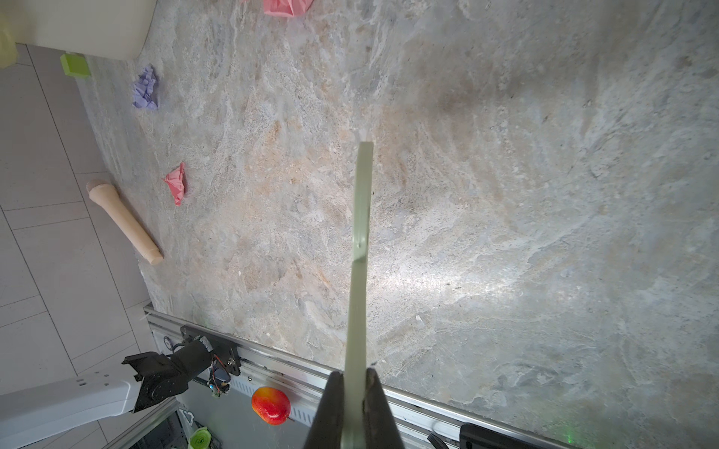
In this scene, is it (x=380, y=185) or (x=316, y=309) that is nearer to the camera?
(x=380, y=185)

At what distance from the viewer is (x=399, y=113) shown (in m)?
0.233

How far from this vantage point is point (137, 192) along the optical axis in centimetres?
54.6

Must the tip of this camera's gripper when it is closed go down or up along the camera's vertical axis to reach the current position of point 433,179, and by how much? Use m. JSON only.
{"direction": "up", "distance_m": 0.105}

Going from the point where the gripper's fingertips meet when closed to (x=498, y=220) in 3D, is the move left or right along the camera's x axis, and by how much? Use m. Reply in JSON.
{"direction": "right", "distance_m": 0.131}

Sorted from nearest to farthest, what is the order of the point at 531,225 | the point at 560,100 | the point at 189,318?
the point at 560,100, the point at 531,225, the point at 189,318

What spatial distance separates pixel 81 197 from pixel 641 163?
956 mm

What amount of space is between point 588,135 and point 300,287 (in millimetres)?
328

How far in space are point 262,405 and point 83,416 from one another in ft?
0.827

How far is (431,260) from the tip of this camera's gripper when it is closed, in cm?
18.5

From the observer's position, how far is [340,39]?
24.2cm

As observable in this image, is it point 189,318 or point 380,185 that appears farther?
point 189,318

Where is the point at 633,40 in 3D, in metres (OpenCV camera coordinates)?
(0.174, -0.115, 0.154)

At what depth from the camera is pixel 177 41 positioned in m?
0.356

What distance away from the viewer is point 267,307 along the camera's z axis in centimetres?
41.8

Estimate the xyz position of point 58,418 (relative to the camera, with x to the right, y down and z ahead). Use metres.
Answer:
(-0.398, 0.226, 0.345)

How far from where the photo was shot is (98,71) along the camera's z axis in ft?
1.611

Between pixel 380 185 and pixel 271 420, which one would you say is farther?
pixel 271 420

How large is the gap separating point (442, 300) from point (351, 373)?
202 millimetres

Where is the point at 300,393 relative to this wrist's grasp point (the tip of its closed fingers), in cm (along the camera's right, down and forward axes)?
(-7.7, 18.9, 33.3)

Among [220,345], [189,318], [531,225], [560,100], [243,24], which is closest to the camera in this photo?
[560,100]

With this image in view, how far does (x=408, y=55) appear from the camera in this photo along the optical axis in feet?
0.710

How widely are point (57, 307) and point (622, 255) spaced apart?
965 mm

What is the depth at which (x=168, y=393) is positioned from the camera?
0.451 m

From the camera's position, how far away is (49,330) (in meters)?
0.573

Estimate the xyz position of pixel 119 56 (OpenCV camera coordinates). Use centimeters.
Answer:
(-35.4, -27.4, 39.5)

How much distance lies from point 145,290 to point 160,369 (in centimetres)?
37.2
